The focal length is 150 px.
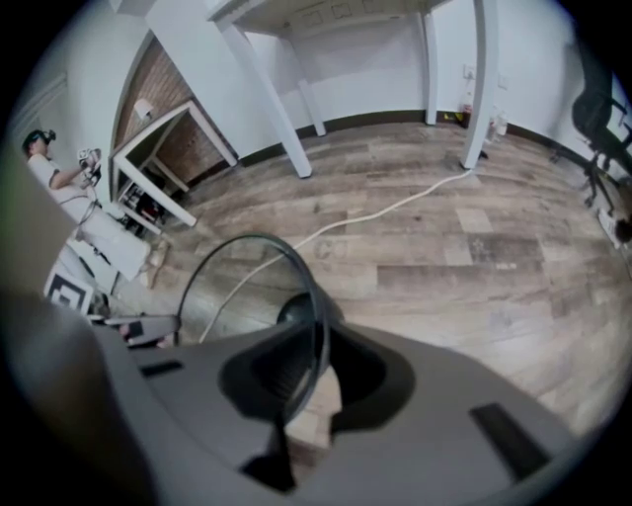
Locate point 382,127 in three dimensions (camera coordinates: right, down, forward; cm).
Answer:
(40.3, -77.7, 74.7)

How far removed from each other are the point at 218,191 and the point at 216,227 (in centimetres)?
51.5

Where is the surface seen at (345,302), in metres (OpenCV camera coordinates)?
(0.066, 0.137, 0.365)

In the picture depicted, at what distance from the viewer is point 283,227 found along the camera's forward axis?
56.4 cm

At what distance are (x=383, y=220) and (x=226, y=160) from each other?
1.553 m

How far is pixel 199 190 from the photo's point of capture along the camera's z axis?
1332 millimetres

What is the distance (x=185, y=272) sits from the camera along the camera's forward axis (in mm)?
681

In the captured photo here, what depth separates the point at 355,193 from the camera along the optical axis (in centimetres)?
53.5

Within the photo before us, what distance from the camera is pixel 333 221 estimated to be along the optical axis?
50.1 cm

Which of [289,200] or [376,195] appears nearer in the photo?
[376,195]

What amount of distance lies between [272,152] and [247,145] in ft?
0.683

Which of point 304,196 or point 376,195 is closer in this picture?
point 376,195

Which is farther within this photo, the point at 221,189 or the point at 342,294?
the point at 221,189

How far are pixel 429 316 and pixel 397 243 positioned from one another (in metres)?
0.210

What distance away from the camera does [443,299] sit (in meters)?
0.288

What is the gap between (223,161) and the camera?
1245 millimetres

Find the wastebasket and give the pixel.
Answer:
(297,309)

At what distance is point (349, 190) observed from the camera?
1.815 feet
